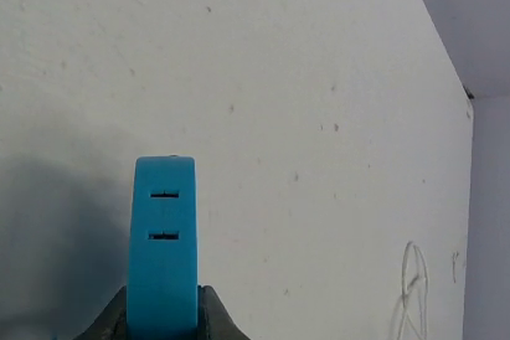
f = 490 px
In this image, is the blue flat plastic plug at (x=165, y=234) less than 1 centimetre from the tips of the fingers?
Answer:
No.
